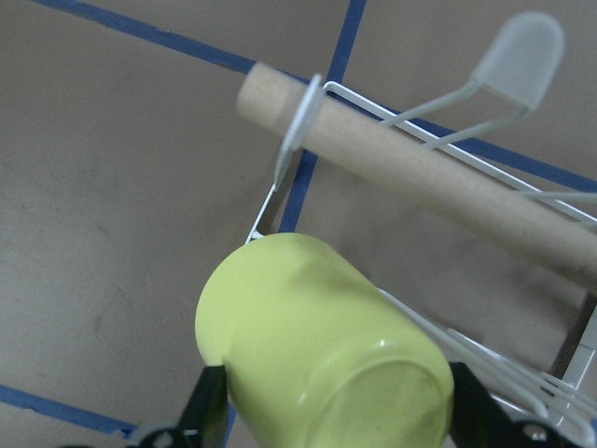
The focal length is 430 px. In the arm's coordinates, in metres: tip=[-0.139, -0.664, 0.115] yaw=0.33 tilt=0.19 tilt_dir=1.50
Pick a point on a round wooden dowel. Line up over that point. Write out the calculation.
Round wooden dowel: pixel (420, 177)
Spot straight below the gripper: (332, 380)
Offset right in the image ≈ 0.013 m
Offset up in the image ≈ 0.064 m
Image right, in the arm's axes = (cos(yaw), sin(yaw)) = (cos(0.33), sin(0.33)) = (0.946, 0.324)
Image up, in the arm's axes = (-sin(yaw), cos(yaw)) = (-0.324, 0.946)
Move = offset right * image right + offset up * image up = 0.013 * (0.946, 0.324) + 0.064 * (-0.324, 0.946) = (-0.008, 0.065) m
New position = tip + move = (-0.139, -0.664) + (-0.008, 0.065) = (-0.147, -0.599) m
Length of the move = sqrt((-0.008)^2 + 0.065^2) = 0.065 m
Lined up before the move (within 0.02 m)? 0.065 >= 0.02, so no
